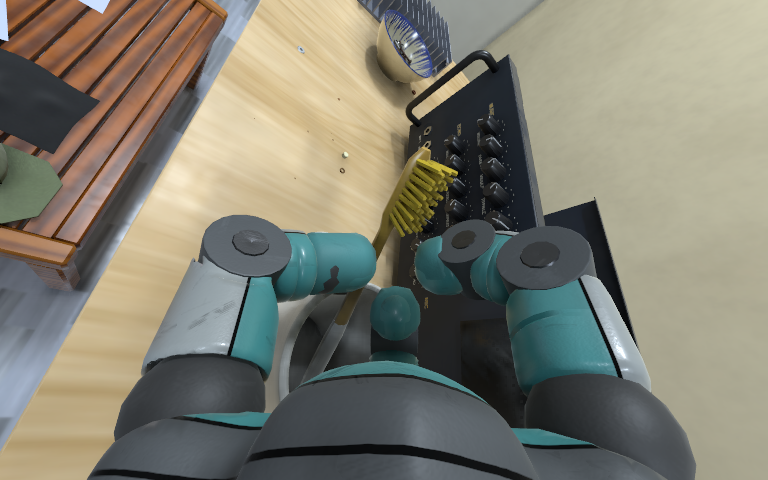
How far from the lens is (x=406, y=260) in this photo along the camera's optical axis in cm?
28.7

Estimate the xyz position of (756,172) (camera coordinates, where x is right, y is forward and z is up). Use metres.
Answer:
(0.845, 0.635, 0.153)

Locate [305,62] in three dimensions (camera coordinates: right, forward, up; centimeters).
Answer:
(-8.3, 29.5, 18.7)

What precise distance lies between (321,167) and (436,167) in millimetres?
203

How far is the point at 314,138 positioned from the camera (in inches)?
10.84

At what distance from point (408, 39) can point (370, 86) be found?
0.380 ft

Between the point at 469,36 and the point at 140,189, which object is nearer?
the point at 140,189

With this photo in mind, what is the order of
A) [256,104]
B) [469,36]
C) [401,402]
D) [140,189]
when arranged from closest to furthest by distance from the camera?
[401,402]
[256,104]
[140,189]
[469,36]

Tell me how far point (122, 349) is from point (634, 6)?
66.56 inches

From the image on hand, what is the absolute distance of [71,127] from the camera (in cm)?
46.9

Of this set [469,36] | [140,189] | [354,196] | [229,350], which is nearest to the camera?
[229,350]

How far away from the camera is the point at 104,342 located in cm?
14.3

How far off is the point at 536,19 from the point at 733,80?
1022 millimetres

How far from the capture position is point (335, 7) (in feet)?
1.18

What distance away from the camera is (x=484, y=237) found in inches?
3.62

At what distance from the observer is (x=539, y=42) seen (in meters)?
1.36

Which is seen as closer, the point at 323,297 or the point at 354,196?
the point at 323,297

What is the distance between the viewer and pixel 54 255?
415 millimetres

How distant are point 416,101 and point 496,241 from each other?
0.979 feet

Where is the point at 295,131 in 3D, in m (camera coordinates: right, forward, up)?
(-0.083, 0.262, 0.102)

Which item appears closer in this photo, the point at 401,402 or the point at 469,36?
the point at 401,402

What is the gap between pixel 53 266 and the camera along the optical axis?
429mm

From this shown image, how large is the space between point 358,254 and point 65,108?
2.237 feet
